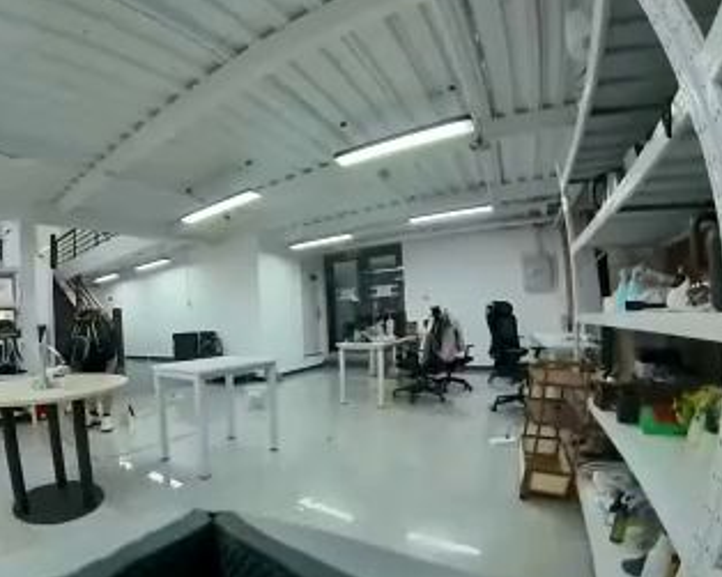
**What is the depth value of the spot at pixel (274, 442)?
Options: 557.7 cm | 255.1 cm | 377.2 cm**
255.1 cm

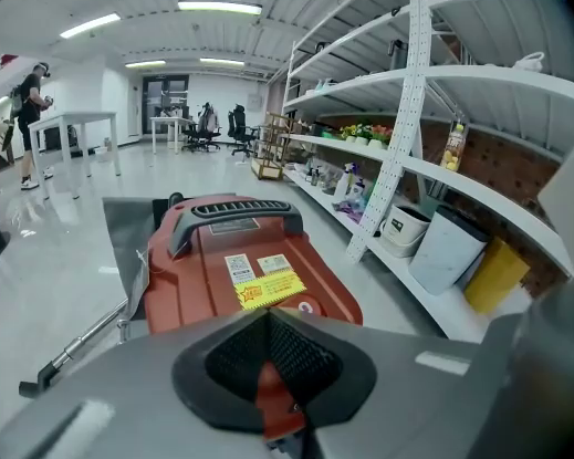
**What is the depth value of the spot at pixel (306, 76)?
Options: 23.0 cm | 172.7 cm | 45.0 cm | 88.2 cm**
172.7 cm

